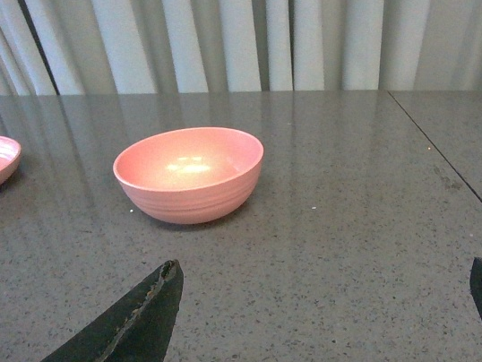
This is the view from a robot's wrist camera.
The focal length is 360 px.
How much further along its pointing direction must the tool tip go to reach the level of the bowl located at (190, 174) in inches? Tell me briefly.

10.6 in forward.

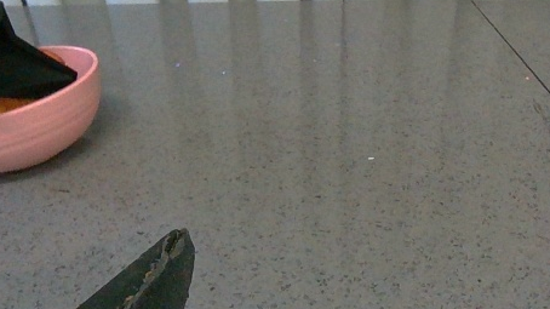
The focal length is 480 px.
How much further along its pointing direction must the tool tip go to reach the level of the bowl located at (13, 118) in inches? Tell me briefly.

6.8 in forward.

